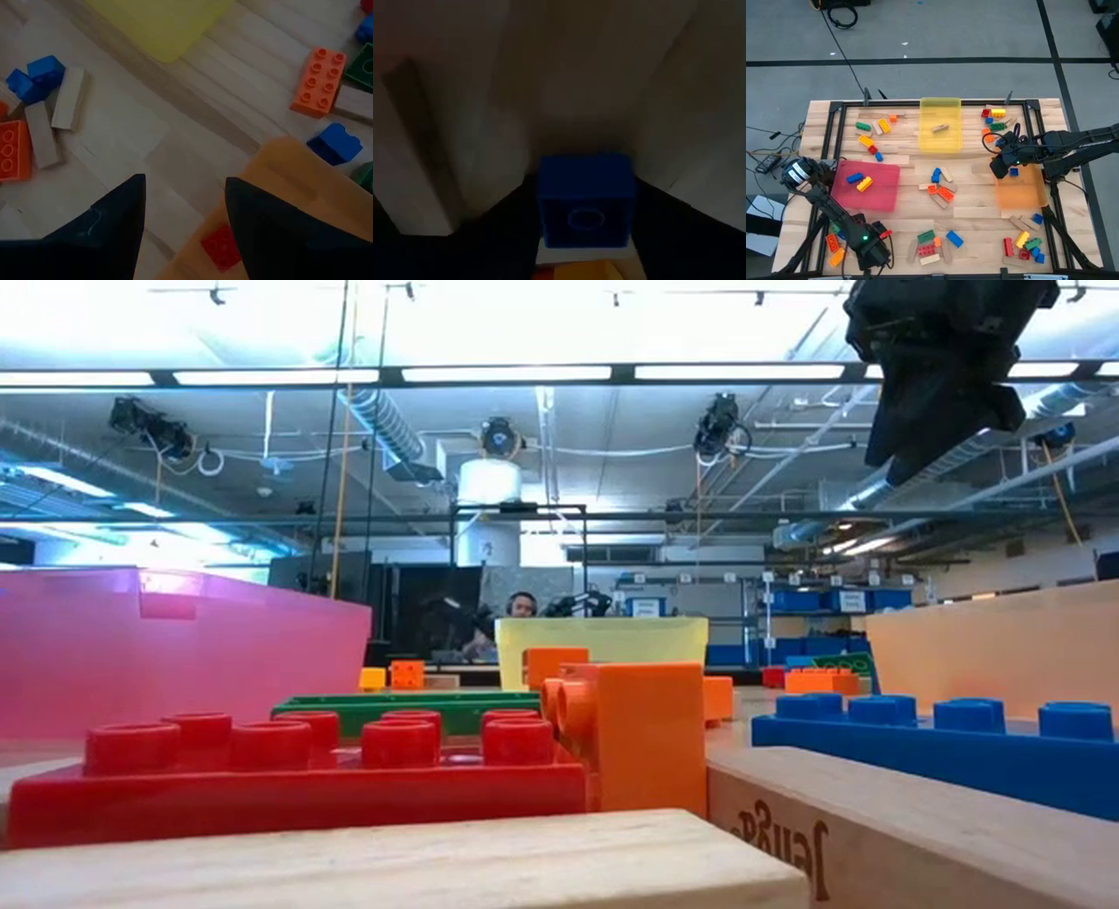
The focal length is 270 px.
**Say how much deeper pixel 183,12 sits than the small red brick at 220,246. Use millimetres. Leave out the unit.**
75

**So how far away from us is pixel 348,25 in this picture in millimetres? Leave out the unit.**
301

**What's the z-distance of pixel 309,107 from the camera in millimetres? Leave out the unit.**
267

